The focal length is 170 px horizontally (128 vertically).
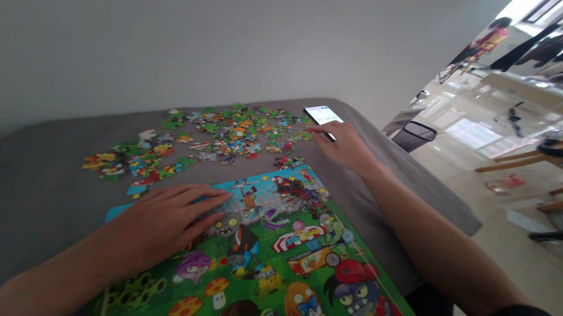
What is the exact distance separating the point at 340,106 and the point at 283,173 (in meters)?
0.325

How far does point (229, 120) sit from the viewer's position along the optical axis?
1.277ft

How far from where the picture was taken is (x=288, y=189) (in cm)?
29.8

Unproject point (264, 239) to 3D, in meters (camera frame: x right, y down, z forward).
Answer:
(-0.021, 0.143, 0.243)

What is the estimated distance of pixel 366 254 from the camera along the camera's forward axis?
240 millimetres

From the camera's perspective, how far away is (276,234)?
0.249 m

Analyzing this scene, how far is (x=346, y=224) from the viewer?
0.268 m

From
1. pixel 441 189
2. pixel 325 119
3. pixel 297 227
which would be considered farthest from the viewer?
pixel 325 119

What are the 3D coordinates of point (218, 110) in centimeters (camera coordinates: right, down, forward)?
(-14.4, -14.6, 40.0)

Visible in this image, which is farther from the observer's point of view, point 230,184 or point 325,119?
point 325,119

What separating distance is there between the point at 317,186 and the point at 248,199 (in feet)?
0.387

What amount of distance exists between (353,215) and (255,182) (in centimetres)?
17.2

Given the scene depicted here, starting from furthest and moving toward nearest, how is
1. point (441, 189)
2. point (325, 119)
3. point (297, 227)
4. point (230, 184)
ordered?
point (325, 119), point (441, 189), point (230, 184), point (297, 227)

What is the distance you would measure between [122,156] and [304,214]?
0.309m

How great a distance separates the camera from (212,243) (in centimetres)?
23.6

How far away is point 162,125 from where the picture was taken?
343mm

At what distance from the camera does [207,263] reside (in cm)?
22.1

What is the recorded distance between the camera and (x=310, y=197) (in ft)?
0.960

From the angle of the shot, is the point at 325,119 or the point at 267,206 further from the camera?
the point at 325,119

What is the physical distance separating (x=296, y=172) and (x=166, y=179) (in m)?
0.207

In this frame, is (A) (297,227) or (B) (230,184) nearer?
(A) (297,227)

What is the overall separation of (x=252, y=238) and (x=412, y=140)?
132.0 cm

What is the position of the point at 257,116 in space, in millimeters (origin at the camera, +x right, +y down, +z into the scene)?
(-55, -132, 409)
